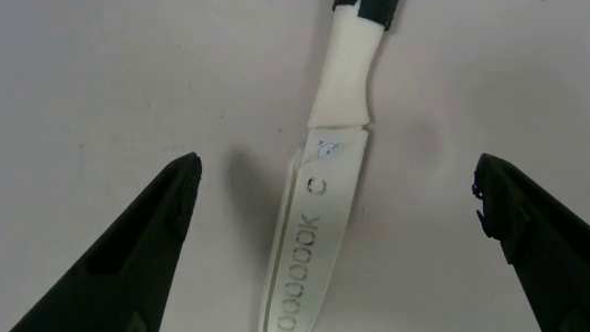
(1) Would you say point <184, 168> is behind point <316, 44>, depth-wise, from the camera's view?
Solution: no
(2) Would you say point <237, 221> is behind point <510, 218>, depth-wise, from the camera's view?
Solution: yes
(3) How far does the camera sit from point <426, 156> in metres?
Solution: 0.151
(4) Estimate the camera's range to point <588, 146>. Use metres.
Solution: 0.149
(5) What's the distance from my viewpoint to point <31, 295> in metres?
Solution: 0.164
(6) how far point <31, 295> from point <184, 168>
Use metres.
Solution: 0.115
